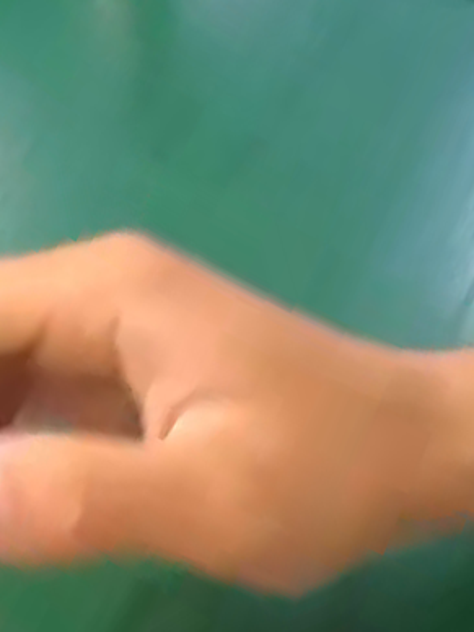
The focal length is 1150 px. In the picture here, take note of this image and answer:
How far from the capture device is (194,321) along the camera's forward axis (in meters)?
0.227

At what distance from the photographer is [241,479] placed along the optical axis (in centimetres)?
21.4

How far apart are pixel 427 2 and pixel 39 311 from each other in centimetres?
37.0

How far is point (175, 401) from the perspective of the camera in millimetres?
225

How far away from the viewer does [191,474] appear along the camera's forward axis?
0.694ft

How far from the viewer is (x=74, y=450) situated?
0.206m

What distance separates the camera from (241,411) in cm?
22.0

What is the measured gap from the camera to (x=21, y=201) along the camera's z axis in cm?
80.1

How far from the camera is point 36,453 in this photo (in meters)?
0.202

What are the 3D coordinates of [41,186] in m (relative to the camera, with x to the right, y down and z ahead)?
(-0.135, -0.089, 0.783)

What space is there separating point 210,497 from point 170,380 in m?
0.026

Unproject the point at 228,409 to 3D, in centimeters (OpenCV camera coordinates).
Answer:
(-0.2, 1.7, 21.9)

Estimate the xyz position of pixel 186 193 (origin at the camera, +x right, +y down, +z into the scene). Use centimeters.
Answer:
(-3.2, -7.8, 72.3)

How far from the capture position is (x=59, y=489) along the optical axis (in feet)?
0.658
